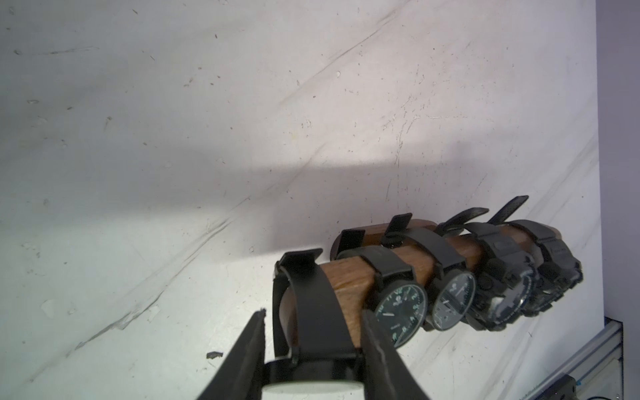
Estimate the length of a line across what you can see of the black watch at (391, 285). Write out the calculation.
Actual size ≈ 3.2 cm
Edges: (366, 301), (414, 271)
Size in pixels = √((414 − 366)² + (301 − 271)²) = 57 px
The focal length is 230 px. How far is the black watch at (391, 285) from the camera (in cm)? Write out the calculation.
Distance = focal length × actual size / size in pixels = 230 × 3.2 / 57 = 12.9 cm
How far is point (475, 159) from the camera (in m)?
0.283
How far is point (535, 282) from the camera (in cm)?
15.5
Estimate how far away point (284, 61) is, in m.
0.189
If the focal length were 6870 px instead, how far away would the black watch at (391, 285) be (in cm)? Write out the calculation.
Distance = focal length × actual size / size in pixels = 6870 × 3.2 / 57 = 385.7 cm
